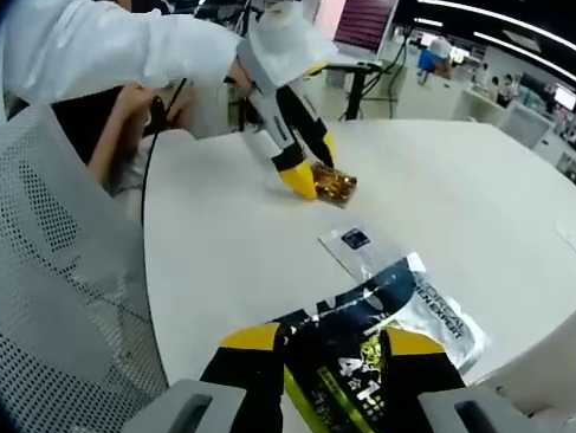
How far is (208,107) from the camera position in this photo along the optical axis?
145.6 centimetres

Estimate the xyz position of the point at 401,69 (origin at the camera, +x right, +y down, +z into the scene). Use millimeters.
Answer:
(1366, -1913, 2551)

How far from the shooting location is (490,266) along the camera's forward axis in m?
0.207

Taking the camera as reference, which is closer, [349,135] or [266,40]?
[266,40]

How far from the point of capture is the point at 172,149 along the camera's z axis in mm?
370

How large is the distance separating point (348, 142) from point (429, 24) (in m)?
5.363

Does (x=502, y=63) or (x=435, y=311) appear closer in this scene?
(x=435, y=311)

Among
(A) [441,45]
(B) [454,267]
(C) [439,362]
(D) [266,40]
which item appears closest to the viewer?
(C) [439,362]

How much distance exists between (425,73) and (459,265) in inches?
111.03

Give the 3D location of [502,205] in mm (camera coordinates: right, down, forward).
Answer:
(348, -18, 299)

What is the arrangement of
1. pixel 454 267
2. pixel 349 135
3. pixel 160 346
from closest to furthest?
pixel 160 346 < pixel 454 267 < pixel 349 135

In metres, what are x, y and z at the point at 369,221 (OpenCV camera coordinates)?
(0.088, 0.006, 0.259)

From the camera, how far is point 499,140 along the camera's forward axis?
599mm

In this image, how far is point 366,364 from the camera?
14.4cm

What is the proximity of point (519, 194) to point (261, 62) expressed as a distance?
1.673 feet

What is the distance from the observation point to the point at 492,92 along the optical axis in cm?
167.5

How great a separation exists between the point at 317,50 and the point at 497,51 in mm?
5616

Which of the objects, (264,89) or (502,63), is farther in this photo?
(502,63)

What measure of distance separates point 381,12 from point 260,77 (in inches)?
16.13

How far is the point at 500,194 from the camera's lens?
0.325 m

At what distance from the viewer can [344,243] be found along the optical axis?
0.772 feet

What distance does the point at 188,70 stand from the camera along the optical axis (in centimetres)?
20.3

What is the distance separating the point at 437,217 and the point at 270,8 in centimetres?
29.4
